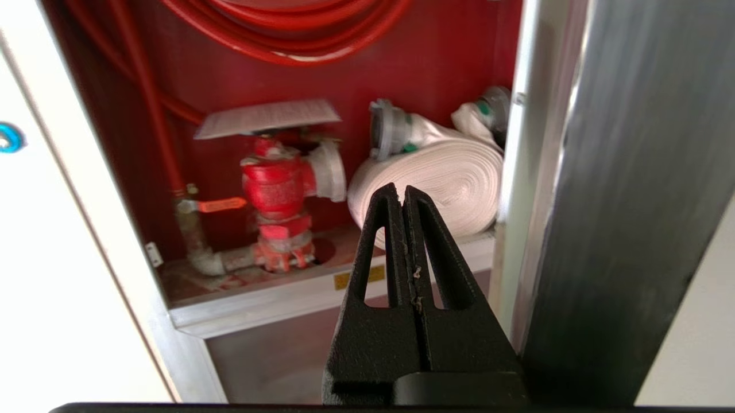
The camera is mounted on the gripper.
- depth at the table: No table in this image.
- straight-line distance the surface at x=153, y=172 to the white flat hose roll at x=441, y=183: 486mm.
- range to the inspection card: 547mm.
